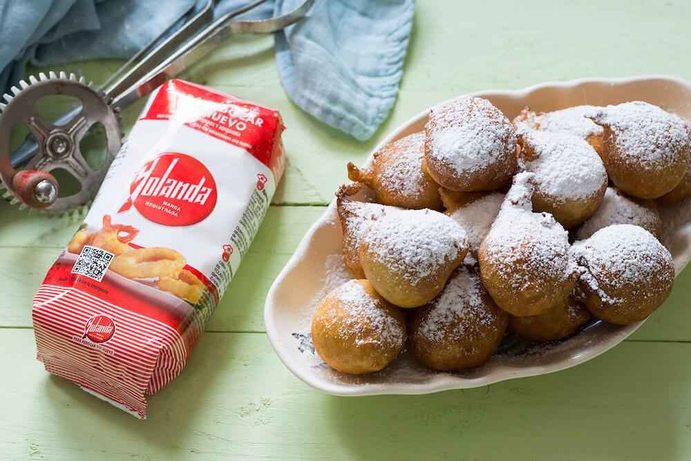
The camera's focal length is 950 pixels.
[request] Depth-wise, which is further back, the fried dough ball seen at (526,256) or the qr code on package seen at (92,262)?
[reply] the qr code on package
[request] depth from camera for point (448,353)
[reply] roughly 48.6 centimetres
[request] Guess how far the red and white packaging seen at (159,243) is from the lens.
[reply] roughly 55.2 centimetres
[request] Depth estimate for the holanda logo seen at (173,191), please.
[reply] roughly 56.5 centimetres
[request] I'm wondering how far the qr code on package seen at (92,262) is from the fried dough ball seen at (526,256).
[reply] roughly 24.8 centimetres
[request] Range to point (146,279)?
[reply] roughly 54.5 centimetres
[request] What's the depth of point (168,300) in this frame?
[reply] roughly 54.2 centimetres
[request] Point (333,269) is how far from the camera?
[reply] roughly 54.4 centimetres
